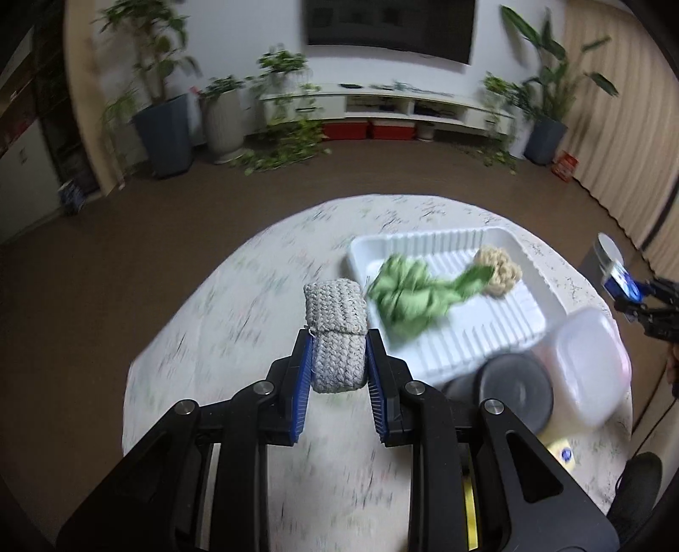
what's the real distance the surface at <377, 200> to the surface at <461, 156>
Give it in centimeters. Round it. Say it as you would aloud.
One hundred seventy-three centimetres

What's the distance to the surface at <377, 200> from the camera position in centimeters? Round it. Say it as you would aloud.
Forty-three centimetres

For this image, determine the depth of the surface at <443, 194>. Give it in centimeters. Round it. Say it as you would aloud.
One hundred thirty-one centimetres

